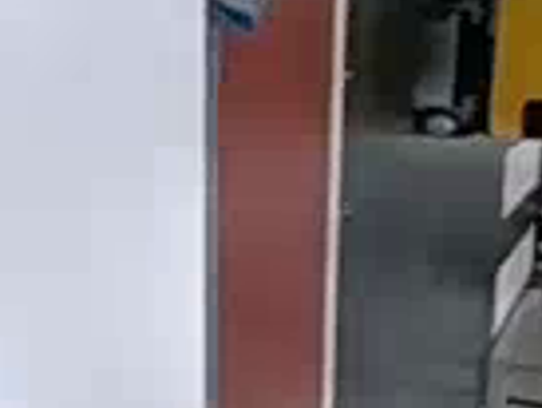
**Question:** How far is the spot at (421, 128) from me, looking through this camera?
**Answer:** About 418 centimeters.

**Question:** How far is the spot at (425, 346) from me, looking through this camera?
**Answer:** About 471 centimeters.

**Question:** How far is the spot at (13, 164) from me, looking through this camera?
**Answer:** About 40 centimeters.

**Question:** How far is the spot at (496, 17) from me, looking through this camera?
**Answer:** About 392 centimeters.

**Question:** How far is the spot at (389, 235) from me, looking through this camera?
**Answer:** About 390 centimeters.

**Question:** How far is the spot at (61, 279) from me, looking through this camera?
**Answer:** About 45 centimeters.

